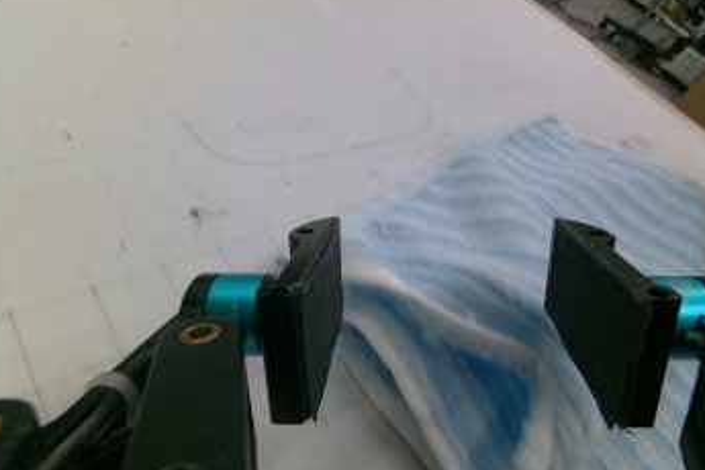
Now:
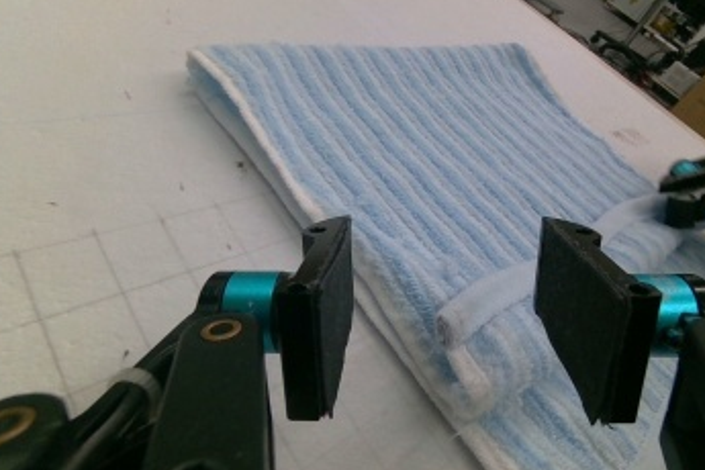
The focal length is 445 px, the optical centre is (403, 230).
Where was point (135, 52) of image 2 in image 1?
[83, 82]
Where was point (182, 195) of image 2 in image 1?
[124, 256]
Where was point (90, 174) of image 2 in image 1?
[14, 239]
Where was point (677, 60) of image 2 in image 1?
[688, 46]
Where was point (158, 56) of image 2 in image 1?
[109, 86]
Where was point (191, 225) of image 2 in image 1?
[130, 295]
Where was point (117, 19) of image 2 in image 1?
[65, 44]
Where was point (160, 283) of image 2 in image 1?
[86, 372]
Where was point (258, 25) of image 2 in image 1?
[228, 42]
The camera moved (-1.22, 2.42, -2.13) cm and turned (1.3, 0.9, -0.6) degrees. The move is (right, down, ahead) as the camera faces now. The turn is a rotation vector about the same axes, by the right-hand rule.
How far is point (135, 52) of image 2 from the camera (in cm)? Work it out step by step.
Same point in image 1: (83, 82)
Lens distortion: small
With the camera's turn undone = (83, 82) rotated by (-1.3, -0.9, 0.6) degrees = (76, 88)
Shift in x = 76 - 135 = -59 px
Pixels from centre = 76 - 403 = -327 px
Depth = (focal length × move right - pixels from centre × move ahead) / shift = (445 × (-1.22) - (-327) × (-2.13)) / (-59) = (-542.9 - 696.51) / (-59) = -1239.41 / (-59) = 21.0 cm
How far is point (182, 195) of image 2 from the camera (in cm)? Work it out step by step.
Same point in image 1: (124, 256)
Lens distortion: small
With the camera's turn undone = (124, 256) rotated by (-1.3, -0.9, 0.6) degrees = (113, 263)
Shift in x = 113 - 182 = -69 px
Pixels from centre = 113 - 403 = -290 px
Depth = (focal length × move right - pixels from centre × move ahead) / shift = (445 × (-1.22) - (-290) × (-2.13)) / (-69) = (-542.9 - 617.7) / (-69) = -1160.6 / (-69) = 16.8 cm
